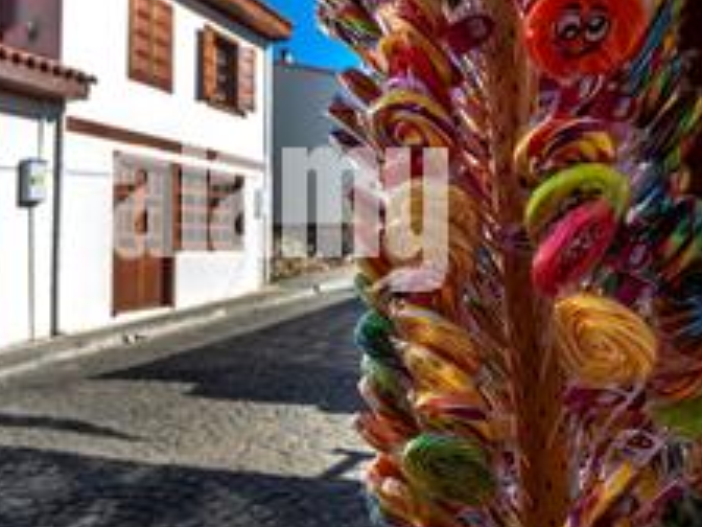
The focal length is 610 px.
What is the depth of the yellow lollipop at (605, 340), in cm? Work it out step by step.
Opposite edges: (555, 340), (658, 340)
True span ~ 14.1 cm
Span in pixels = 658 - 555 = 103 px
Depth = focal length * true span / span in pixels = 610 * 14.1 / 103 = 83.5 cm
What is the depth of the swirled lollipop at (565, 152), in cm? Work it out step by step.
Opposite edges: (515, 161), (614, 135)
True span ~ 14.7 cm
Span in pixels = sqrt((614 - 515)**2 + (161 - 135)**2) = 102 px
Depth = focal length * true span / span in pixels = 610 * 14.7 / 102 = 87.9 cm
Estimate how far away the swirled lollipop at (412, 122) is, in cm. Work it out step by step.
Opposite edges: (369, 119), (451, 119)
True span ~ 13.1 cm
Span in pixels = 451 - 369 = 82 px
Depth = focal length * true span / span in pixels = 610 * 13.1 / 82 = 97.5 cm
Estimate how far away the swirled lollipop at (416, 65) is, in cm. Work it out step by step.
Opposite edges: (382, 40), (457, 85)
True span ~ 14.2 cm
Span in pixels = sqrt((457 - 382)**2 + (85 - 40)**2) = 87 px
Depth = focal length * true span / span in pixels = 610 * 14.2 / 87 = 99.6 cm
